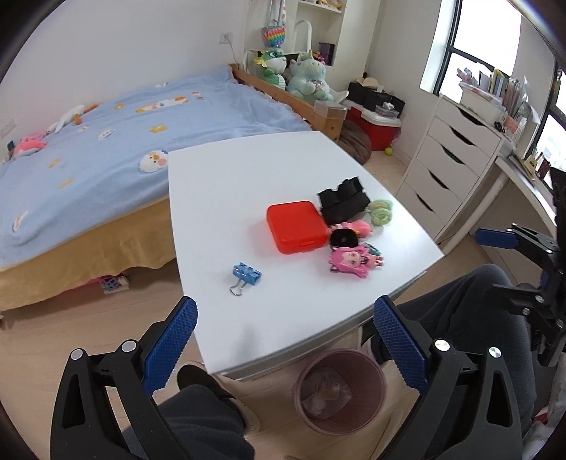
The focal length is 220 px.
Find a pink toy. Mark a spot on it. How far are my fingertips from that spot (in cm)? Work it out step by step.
Where the fingertips would meet: pixel (285, 296), depth ≈ 13.1 cm
Pink toy: pixel (356, 261), depth ≈ 22.8 cm
Forward = object depth − fingertip depth = 22.8 − 13.1 = 9.7 cm
Right of the fingertips ≈ 7.8 cm
Down from the fingertips ≈ -1.2 cm
Total distance = √(forward² + right² + down²) = √(9.7² + 7.8² + (-1.2)²) = 12.5 cm
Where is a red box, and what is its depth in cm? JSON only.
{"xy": [297, 227], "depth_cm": 24.4}
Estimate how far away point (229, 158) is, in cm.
35.4
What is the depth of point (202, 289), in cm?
20.4
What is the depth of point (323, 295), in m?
0.217
